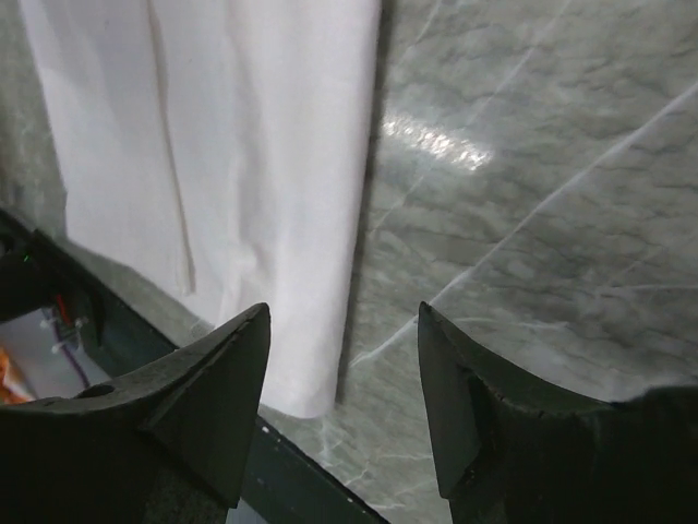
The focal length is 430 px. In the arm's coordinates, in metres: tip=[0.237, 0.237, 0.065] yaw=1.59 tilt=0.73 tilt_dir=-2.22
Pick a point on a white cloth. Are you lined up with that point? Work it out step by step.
White cloth: pixel (209, 119)
Spot straight below the gripper: (416, 259)
Offset right in the picture: about -0.123 m
Offset up in the picture: about 0.051 m
Picture right, in the arm's axes = (cos(yaw), sin(yaw)) = (cos(1.59), sin(1.59)) = (-0.019, 1.000)
Picture up, in the arm's axes = (-sin(yaw), cos(yaw)) = (-1.000, -0.019)
Move = offset right * picture right + offset up * picture up = -0.123 * (-0.019, 1.000) + 0.051 * (-1.000, -0.019) = (-0.049, -0.124) m
Goal = tip + move = (0.237, 0.237) + (-0.049, -0.124) = (0.188, 0.113) m
Distance to move = sqrt((-0.049)^2 + (-0.124)^2) = 0.133 m
Lined up (within 0.02 m)? 0.133 >= 0.02, so no
